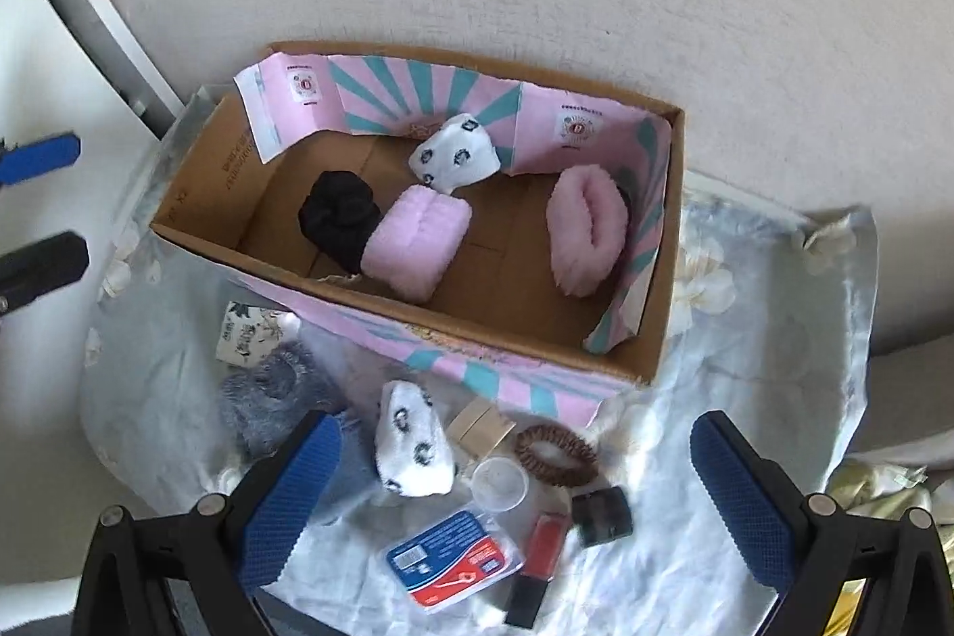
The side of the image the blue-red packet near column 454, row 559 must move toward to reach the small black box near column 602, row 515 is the right.
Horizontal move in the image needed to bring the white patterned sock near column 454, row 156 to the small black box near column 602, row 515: right.
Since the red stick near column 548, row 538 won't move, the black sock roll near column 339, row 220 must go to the right in the image to meet it.
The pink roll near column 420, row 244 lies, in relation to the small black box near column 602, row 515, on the left side of it in the image.
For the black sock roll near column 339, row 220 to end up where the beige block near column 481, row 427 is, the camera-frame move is 10.2 cm right, 12.5 cm down and 4.2 cm back.
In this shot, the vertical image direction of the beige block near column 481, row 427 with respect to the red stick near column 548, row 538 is up.
